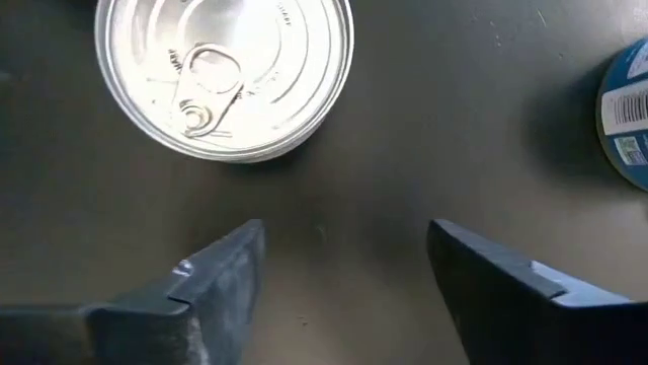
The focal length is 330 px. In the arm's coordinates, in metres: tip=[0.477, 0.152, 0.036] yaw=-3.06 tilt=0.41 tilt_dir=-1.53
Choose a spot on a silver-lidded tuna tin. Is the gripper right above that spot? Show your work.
Silver-lidded tuna tin: at (226, 69)
Spot straight below the gripper: (345, 230)
Error right in the image ≈ -0.045 m
Error up in the image ≈ 0.057 m
Image right, in the arm's axes = (cos(yaw), sin(yaw)) = (cos(-3.06), sin(-3.06)) = (-0.997, -0.082)
Image up, in the arm's axes = (-sin(yaw), cos(yaw)) = (0.082, -0.997)
Move = error right × image right + error up × image up = -0.045 × (-0.997, -0.082) + 0.057 × (0.082, -0.997) = (0.050, -0.053) m
New position = tip + move = (0.477, 0.152) + (0.050, -0.053) = (0.527, 0.099) m
Length of the move = √(0.050² + (-0.053)²) = 0.073 m
Lined up (within 0.02 m)? 0.073 ≥ 0.02, so no
